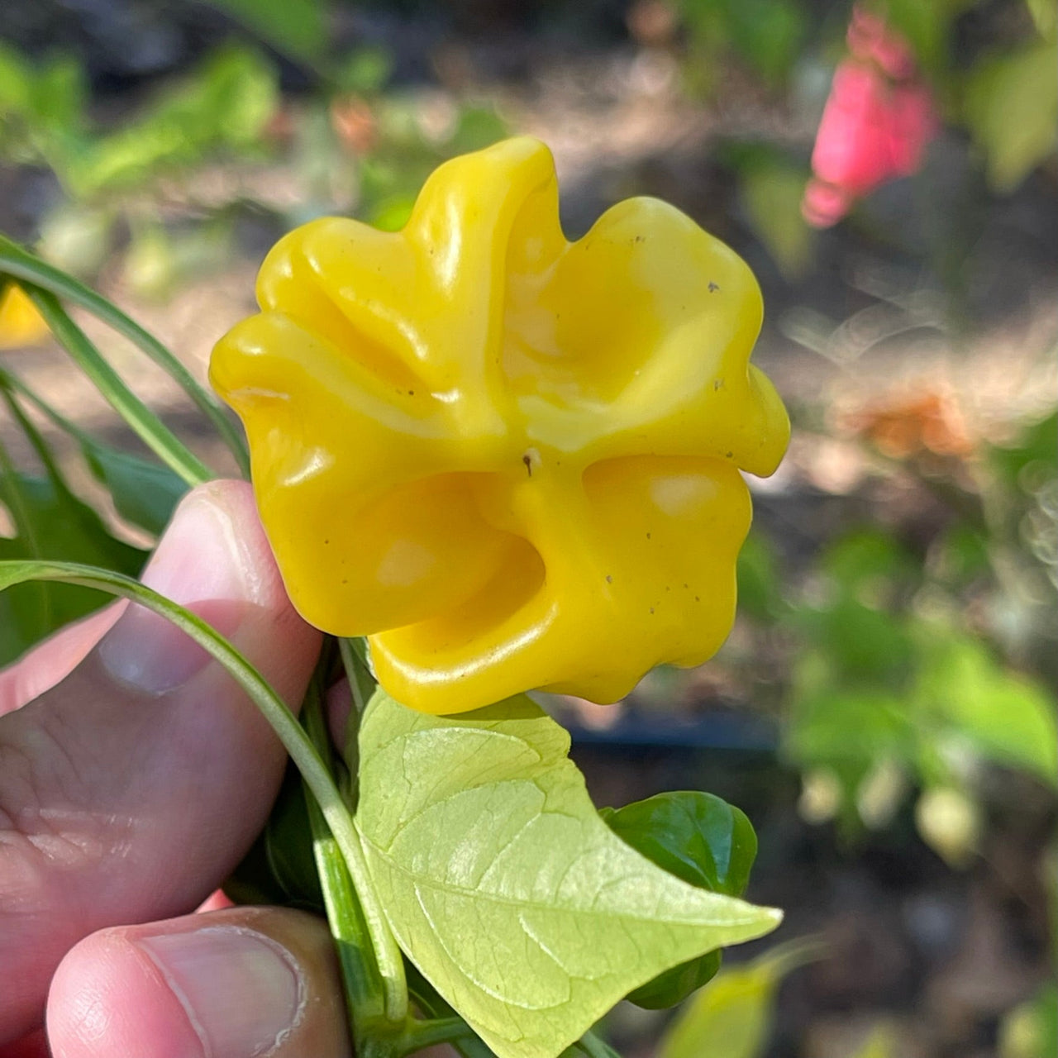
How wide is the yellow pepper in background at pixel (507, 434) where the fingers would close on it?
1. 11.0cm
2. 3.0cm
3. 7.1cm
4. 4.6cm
4.

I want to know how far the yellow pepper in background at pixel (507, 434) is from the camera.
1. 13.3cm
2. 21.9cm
1.

